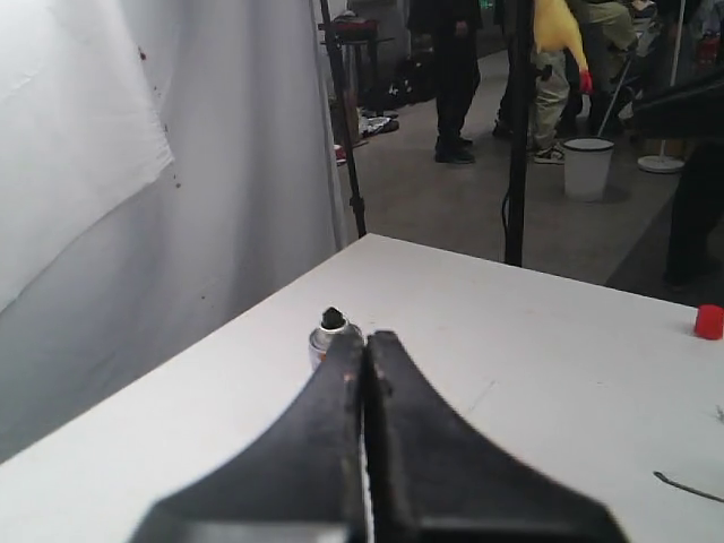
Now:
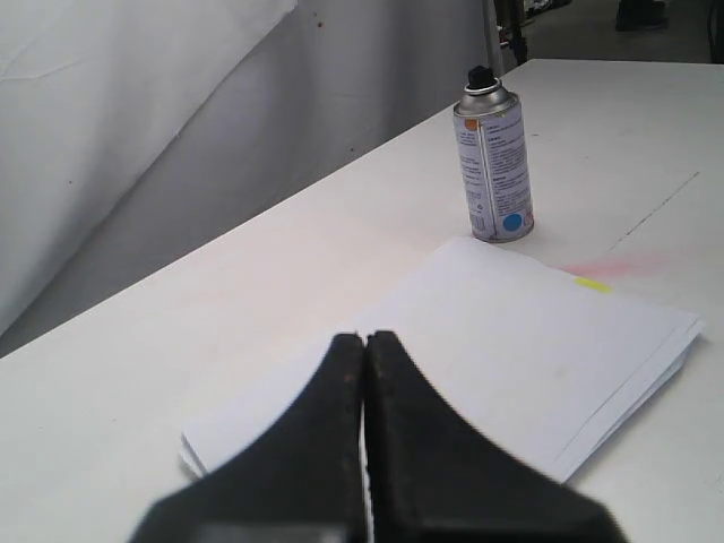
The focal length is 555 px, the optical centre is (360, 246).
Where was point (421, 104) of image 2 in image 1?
[270, 253]
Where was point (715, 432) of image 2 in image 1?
out of view
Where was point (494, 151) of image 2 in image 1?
hidden
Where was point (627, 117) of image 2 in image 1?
[443, 312]
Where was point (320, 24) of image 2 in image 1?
[179, 185]
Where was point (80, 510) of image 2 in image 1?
out of view
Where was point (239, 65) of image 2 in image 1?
[91, 227]
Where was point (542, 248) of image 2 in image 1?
hidden
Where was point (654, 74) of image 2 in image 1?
[462, 267]
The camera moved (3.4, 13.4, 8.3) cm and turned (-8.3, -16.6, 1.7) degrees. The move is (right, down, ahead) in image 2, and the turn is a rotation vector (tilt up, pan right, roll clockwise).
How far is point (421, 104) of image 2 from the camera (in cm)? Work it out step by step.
Same point in image 1: (270, 253)
Lens distortion: small
Without the rotation = (270, 253) rotated by (8.3, 16.6, -1.7) degrees = (431, 172)
Disparity in y = 172 − 104 = 68 px
Pixels from centre = 172 − 246 = -74 px
Depth = (focal length × move down − pixels from centre × move ahead) / disparity = (555 × 13.4 − (-74) × 8.3) / 68 = (7437 − (-614.2)) / 68 = 8051.2 / 68 = 118.4 cm
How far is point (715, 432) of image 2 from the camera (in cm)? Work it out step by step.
Same point in image 1: out of view, so can't triangulate
Estimated depth ≈ 32.3 cm
